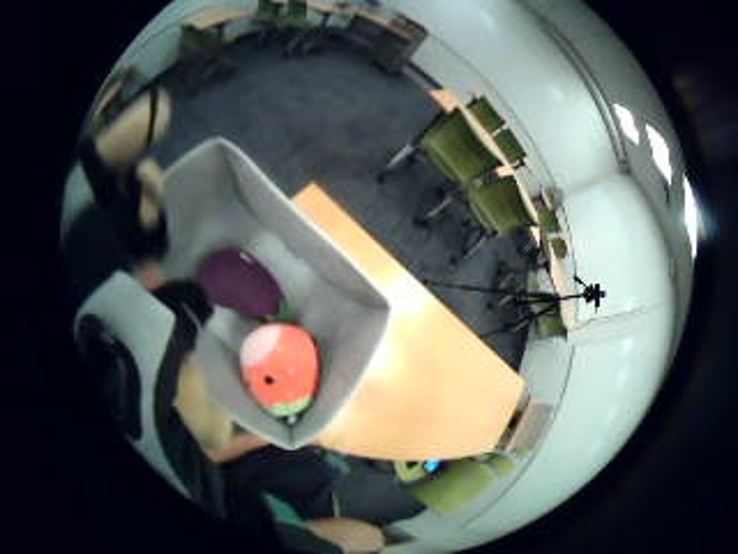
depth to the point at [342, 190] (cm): 121
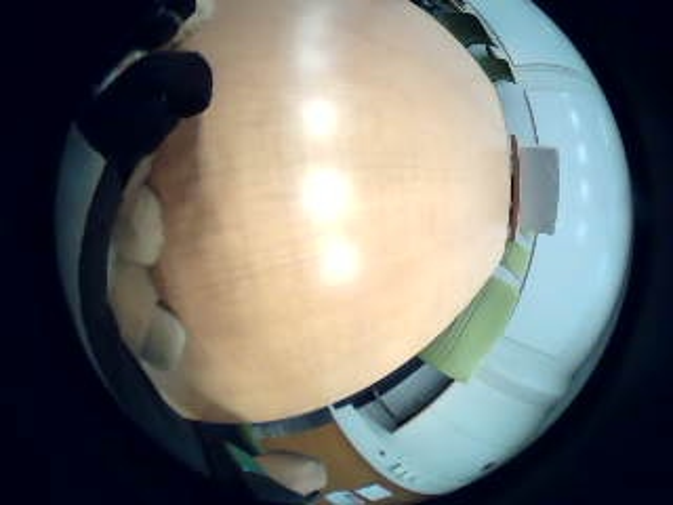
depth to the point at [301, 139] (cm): 5
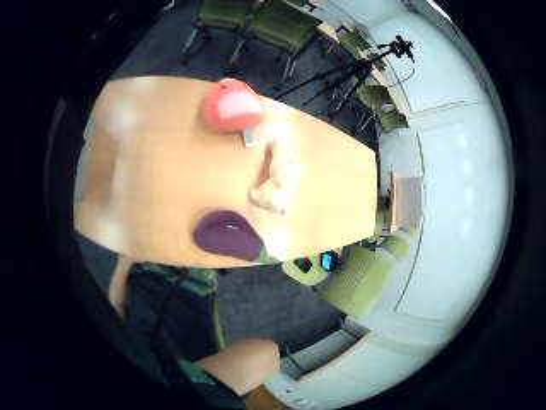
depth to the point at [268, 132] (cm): 31
